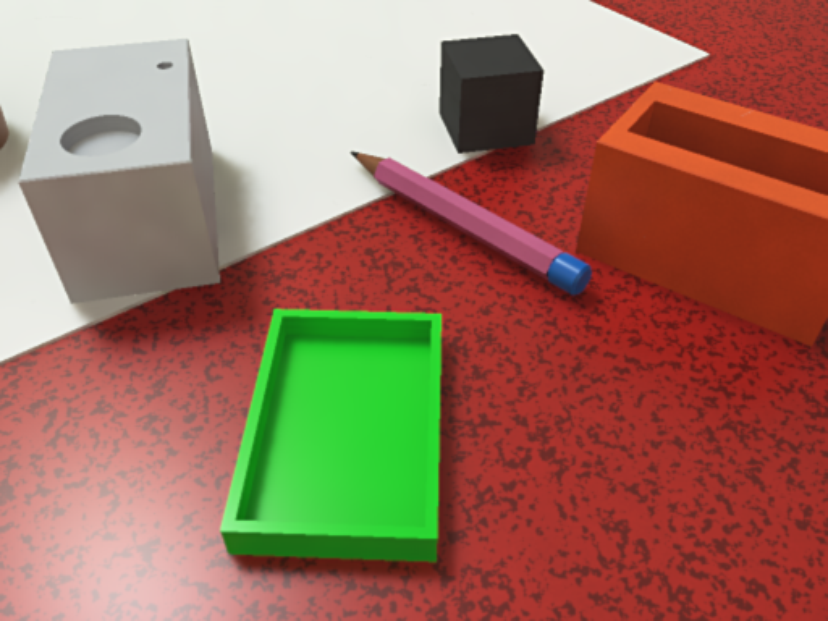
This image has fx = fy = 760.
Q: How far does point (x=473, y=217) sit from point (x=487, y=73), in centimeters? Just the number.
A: 6.3
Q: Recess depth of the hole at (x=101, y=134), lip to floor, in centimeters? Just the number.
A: 0.6
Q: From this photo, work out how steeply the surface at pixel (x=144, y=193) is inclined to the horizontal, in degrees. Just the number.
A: 90
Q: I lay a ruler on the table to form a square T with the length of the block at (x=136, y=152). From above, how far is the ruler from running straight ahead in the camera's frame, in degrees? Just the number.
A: 77
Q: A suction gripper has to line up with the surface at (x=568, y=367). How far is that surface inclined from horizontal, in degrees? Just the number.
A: 0
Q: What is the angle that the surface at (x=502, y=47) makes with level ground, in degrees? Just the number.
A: 0
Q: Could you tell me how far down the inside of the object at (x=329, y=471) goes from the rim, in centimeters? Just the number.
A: 0.8
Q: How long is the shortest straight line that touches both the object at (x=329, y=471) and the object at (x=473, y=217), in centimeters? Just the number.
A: 4.0
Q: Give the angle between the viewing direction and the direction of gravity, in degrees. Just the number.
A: 46
